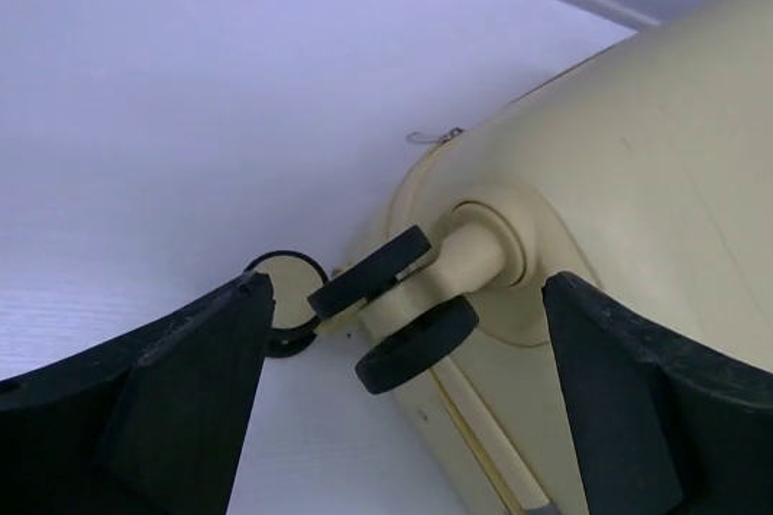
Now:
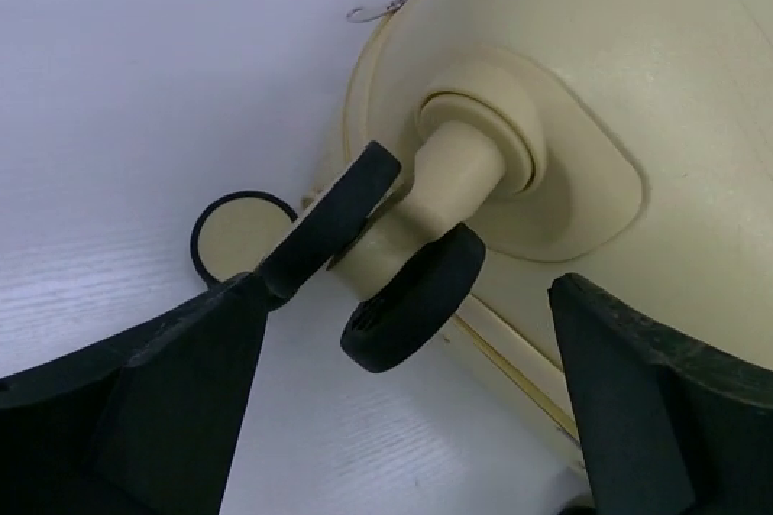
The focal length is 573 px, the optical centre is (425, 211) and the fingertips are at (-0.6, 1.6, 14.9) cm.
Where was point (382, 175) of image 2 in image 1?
[416, 249]
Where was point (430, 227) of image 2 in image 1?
[443, 291]
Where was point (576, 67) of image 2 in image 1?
[569, 207]
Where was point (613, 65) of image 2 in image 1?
[595, 212]
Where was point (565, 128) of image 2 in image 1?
[553, 246]
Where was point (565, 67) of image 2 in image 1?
[561, 205]
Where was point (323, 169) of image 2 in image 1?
[359, 249]
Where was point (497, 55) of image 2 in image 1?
[515, 185]
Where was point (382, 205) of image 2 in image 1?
[410, 270]
